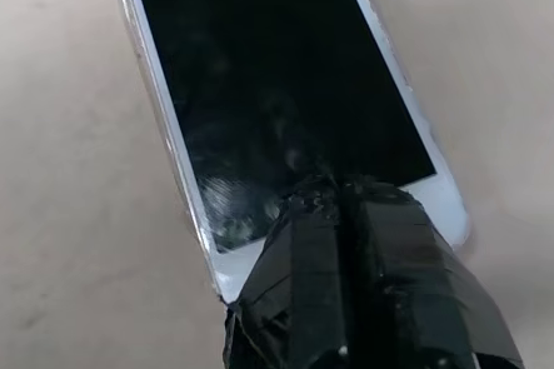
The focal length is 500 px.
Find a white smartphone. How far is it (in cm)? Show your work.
Location: (275, 79)
Edge pixels: (158, 113), (386, 33)
Size in pixels = sqrt((386 - 158)^2 + (113 - 33)^2) = 242 px
Physical size: about 6.0 cm
Depth = focal length * physical size / size in pixels = 500 * 6.0 / 242 = 12.4 cm
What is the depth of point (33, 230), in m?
0.120
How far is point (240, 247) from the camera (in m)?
0.112
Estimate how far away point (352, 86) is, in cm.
12.0
